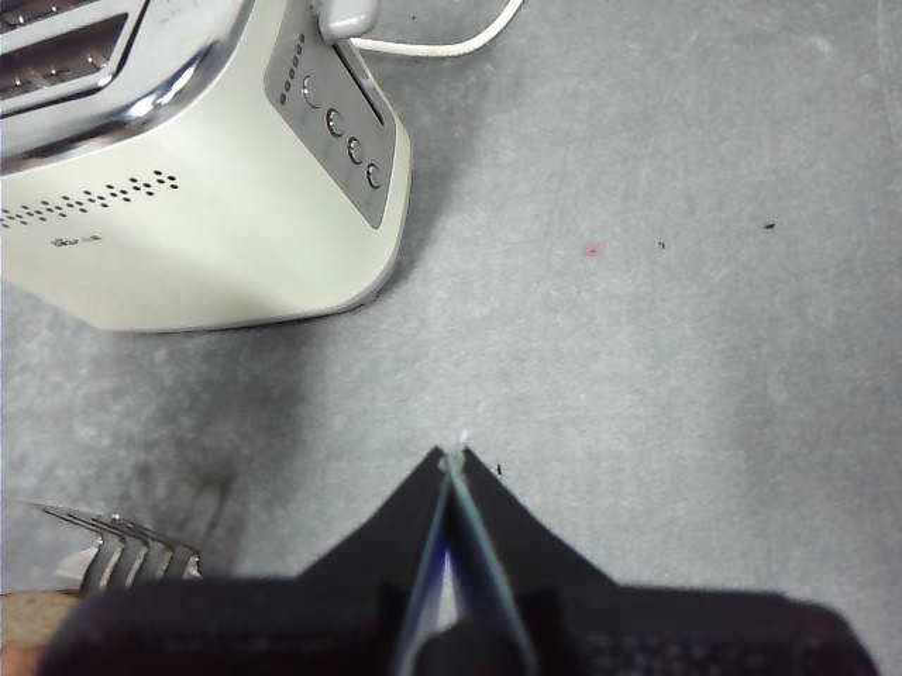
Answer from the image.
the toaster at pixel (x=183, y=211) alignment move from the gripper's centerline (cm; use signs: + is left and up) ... 12.5, 2.1
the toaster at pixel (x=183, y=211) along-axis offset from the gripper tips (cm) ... 17.3
